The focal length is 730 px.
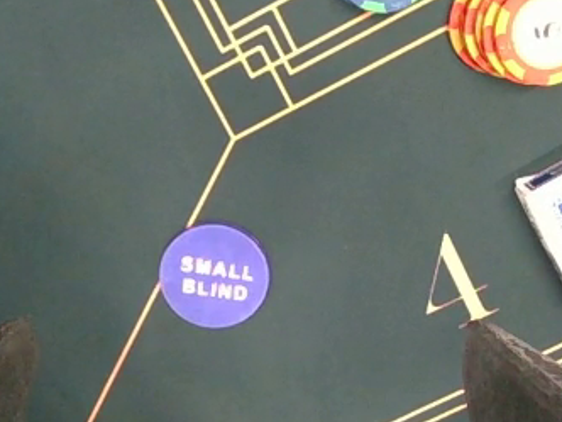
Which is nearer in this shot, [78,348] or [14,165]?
[14,165]

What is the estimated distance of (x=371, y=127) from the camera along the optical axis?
302 millimetres

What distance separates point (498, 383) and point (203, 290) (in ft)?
0.681

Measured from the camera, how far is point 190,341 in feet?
1.073

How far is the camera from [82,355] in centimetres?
33.0

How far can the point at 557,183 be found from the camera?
0.289 metres

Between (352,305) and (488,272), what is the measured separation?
6.1 cm

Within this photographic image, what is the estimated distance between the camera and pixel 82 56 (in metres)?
0.296

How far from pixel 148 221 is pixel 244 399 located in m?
0.094

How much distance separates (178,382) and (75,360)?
4.8 centimetres

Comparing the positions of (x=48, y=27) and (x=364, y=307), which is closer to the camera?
(x=48, y=27)

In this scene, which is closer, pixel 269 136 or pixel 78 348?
pixel 269 136

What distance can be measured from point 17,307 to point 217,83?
0.441 feet

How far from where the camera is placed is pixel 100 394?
334mm

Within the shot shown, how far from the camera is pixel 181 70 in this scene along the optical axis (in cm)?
29.7

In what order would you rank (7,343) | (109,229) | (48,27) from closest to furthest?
(7,343), (48,27), (109,229)

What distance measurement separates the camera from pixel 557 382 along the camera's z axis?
4.17 inches

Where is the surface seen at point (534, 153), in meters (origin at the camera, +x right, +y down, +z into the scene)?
(0.106, -0.024, 0.304)

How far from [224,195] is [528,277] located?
13.8 cm

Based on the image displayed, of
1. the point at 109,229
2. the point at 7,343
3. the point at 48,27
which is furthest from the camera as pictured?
the point at 109,229

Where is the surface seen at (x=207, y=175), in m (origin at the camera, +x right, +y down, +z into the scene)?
(-0.031, -0.015, 0.308)

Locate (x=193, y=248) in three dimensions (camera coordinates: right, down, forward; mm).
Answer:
(-37, 16, 314)

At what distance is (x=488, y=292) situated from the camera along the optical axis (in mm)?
320
